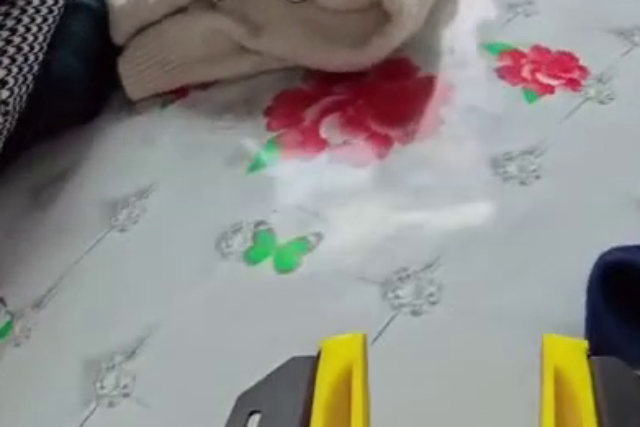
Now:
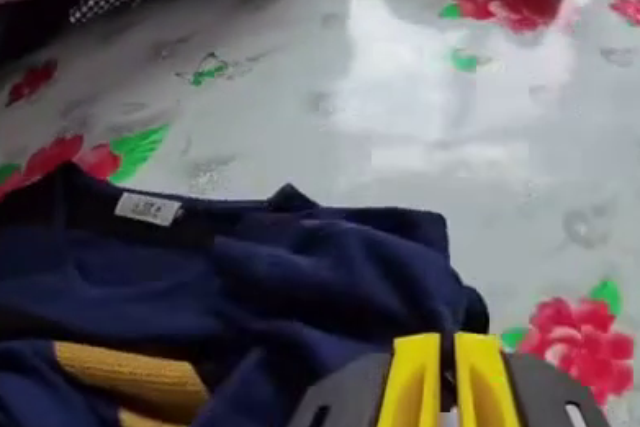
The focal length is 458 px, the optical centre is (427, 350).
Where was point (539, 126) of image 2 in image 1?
[404, 357]
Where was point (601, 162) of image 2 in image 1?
[508, 399]
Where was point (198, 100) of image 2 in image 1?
out of view
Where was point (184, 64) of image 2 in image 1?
out of view
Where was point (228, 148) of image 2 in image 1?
out of view
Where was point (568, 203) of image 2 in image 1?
out of view
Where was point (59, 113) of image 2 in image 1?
out of view
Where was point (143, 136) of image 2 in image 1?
out of view
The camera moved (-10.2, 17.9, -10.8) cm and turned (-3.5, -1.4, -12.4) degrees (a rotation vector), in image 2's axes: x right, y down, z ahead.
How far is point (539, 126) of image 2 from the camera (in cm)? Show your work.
Same point in image 1: (404, 357)
Lens distortion: too large to triangulate
Estimated depth: about 36.3 cm
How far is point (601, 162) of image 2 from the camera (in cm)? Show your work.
Same point in image 1: (508, 399)
Lens distortion: too large to triangulate
Estimated depth: about 35.3 cm
